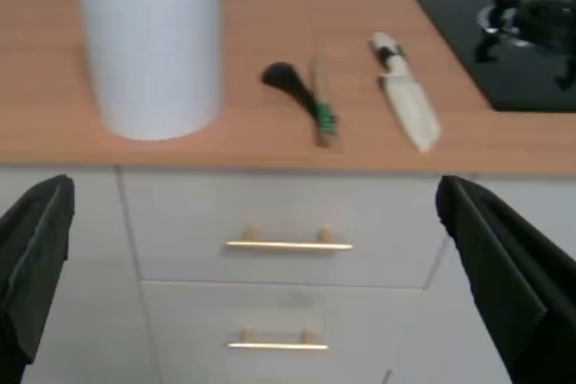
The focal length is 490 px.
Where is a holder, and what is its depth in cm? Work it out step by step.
Pixel: (145, 30)
Edges: (86, 37), (219, 34)
Apparent size = √((219 - 86)² + (37 - 34)²) = 133 px
True size ≈ 12.7 cm
Distance from the camera = focal length · true size / apparent size = 490 · 12.7 / 133 = 46.8 cm
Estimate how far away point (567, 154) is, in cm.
51.5
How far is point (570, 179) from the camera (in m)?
0.525
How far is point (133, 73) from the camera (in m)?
0.460
